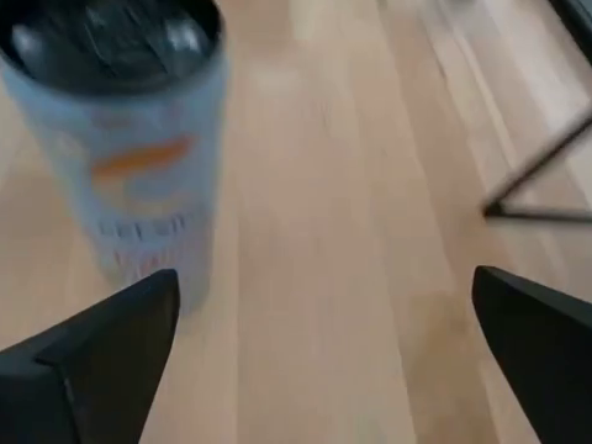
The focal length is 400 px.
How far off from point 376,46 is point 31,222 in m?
0.317

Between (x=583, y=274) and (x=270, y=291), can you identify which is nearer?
(x=270, y=291)

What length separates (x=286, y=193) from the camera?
26.8cm

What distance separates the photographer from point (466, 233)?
0.928ft

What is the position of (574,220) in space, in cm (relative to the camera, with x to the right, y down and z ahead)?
(21.4, -0.1, 31.1)

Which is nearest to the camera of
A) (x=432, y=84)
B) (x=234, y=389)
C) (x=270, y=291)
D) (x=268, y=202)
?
(x=234, y=389)

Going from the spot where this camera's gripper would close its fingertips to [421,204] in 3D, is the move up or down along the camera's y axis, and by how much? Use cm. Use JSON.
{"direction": "up", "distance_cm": 3.1}

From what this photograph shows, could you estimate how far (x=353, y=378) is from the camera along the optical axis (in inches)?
8.49

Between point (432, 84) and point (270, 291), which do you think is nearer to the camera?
point (270, 291)

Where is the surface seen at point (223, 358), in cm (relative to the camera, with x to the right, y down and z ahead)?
(-3.7, 7.0, 20.6)

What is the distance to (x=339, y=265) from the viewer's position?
248mm

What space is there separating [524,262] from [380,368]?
13.8 cm

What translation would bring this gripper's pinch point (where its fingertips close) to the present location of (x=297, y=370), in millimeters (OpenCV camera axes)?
(-7, 60, 102)

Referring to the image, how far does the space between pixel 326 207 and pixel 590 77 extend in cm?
35.7

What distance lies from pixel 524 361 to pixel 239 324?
0.154m

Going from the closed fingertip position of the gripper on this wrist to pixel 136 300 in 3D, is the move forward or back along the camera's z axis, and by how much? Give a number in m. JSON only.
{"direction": "back", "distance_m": 0.025}

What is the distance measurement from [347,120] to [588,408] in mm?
269

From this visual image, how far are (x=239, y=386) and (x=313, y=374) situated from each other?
0.039 metres

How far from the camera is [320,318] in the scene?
0.228m

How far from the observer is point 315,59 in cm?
34.6

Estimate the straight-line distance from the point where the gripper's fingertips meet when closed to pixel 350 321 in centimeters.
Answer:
13.0

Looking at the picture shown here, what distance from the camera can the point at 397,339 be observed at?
0.760ft

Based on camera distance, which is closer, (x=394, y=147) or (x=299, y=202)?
(x=299, y=202)

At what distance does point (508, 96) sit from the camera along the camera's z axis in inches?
14.85

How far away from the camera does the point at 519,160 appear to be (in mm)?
334

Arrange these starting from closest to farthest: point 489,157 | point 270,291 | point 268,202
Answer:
point 270,291
point 268,202
point 489,157

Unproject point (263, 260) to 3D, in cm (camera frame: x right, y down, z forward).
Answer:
(-2.0, 2.3, 24.0)
